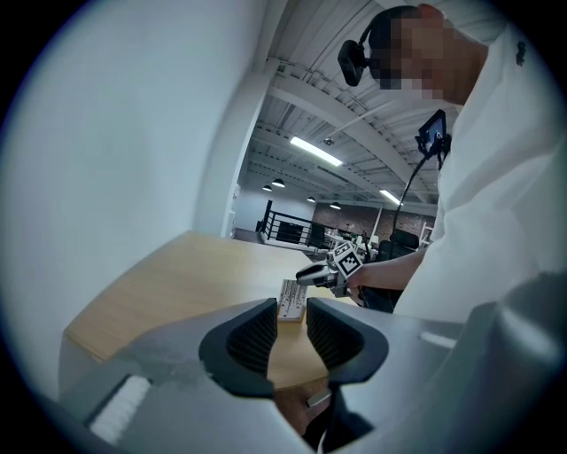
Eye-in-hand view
Query: Tell which is farther away: the surface at (201, 159) or the holder at (291, 301).
Result: The surface at (201, 159).
Query: Which is nearer in depth, the surface at (244, 134) or the surface at (361, 113)?
Result: The surface at (244, 134).
Query: How much distance separates the camera from the surface at (180, 212)?
Result: Approx. 74.6cm.
Query: How far away does the surface at (219, 135) sit from the point where this was shot?
Result: Approx. 106.3cm.
Query: Quick one: the surface at (206, 176) or the surface at (345, 276), which is farther out from the camera?
Result: The surface at (206, 176).
